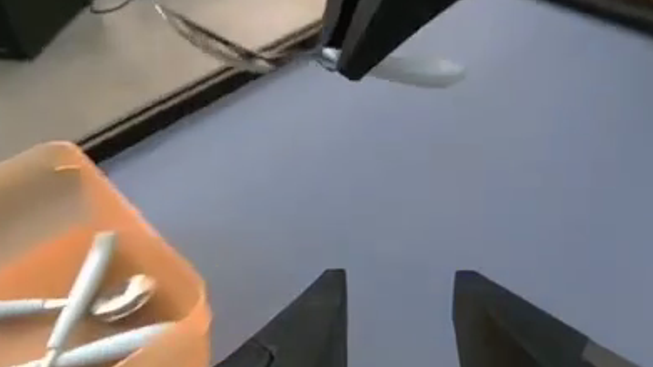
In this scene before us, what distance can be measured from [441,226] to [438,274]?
0.04 meters

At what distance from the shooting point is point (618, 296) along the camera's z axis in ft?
1.12

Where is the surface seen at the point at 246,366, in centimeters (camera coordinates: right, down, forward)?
(-1.0, 2.2, 6.6)

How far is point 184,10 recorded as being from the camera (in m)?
2.65

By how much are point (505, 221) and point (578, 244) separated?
0.05 metres

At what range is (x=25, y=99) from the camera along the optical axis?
2135mm

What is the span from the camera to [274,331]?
7.7cm

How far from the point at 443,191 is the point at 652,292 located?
159mm

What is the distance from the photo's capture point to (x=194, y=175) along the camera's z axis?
0.44 metres

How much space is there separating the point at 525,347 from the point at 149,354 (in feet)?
0.77

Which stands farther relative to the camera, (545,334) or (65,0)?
(65,0)

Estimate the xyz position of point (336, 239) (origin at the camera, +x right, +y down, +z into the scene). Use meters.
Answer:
(0.008, 0.040, 0.387)

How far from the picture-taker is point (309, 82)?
535mm

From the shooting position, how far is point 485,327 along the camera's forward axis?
3.27 inches

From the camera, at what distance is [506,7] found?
2.091ft

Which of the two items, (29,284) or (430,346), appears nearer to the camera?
(430,346)

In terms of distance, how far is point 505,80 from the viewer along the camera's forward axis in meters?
0.53

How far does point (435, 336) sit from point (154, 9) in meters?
2.67

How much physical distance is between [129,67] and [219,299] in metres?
2.14

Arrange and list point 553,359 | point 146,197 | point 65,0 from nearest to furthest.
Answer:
point 553,359, point 146,197, point 65,0

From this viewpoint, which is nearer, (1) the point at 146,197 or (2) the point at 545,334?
(2) the point at 545,334

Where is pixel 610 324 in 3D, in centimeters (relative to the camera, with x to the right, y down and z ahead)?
(17.8, 8.9, 32.7)

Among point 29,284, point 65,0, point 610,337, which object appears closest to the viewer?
point 610,337
